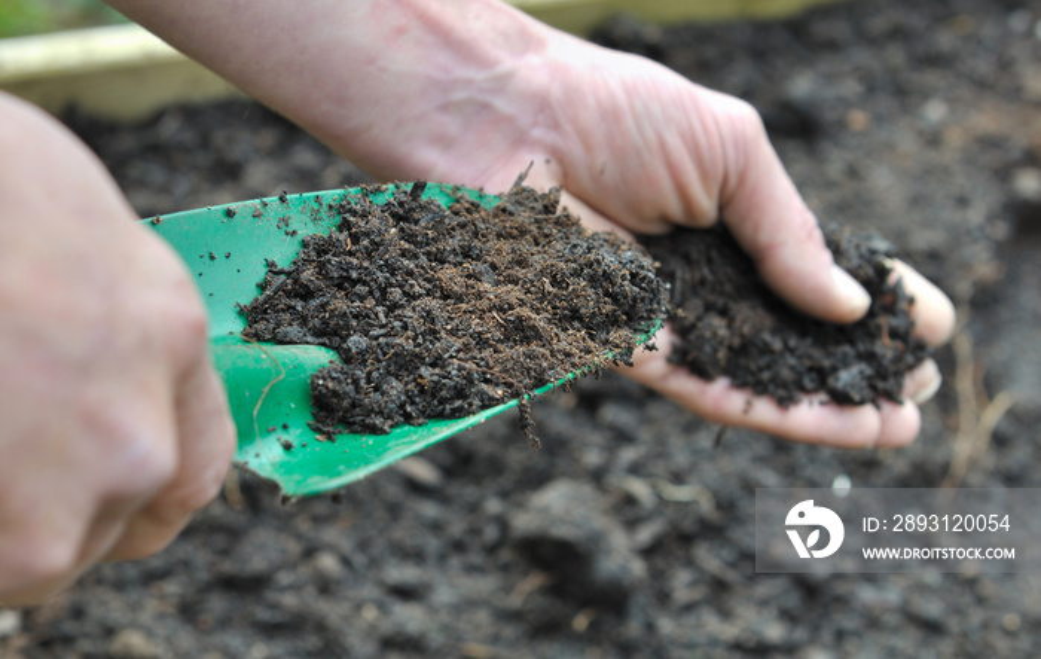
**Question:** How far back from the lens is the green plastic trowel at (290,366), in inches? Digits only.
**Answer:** 12.8

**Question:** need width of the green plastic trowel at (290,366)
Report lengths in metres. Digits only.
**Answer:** 0.085

